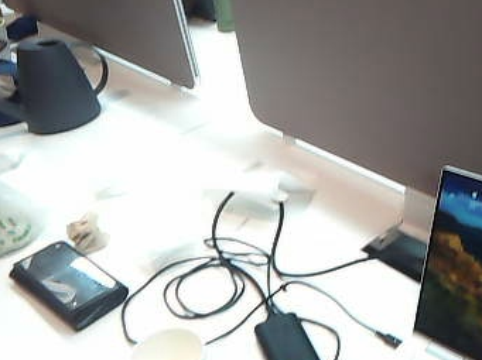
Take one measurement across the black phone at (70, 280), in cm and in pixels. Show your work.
Real size ≈ 8.4 cm
Opposite edges: (49, 307), (88, 259)
Size in pixels = √((88 - 49)² + (307 - 259)²) = 62 px
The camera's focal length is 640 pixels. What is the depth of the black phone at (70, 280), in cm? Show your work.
Depth = focal length × real size / size in pixels = 640 × 8.4 / 62 = 86.7 cm
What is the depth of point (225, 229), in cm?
96.5
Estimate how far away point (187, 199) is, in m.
1.051
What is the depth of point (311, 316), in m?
0.782
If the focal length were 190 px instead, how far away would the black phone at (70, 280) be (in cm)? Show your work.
Depth = focal length × real size / size in pixels = 190 × 8.4 / 62 = 25.7 cm
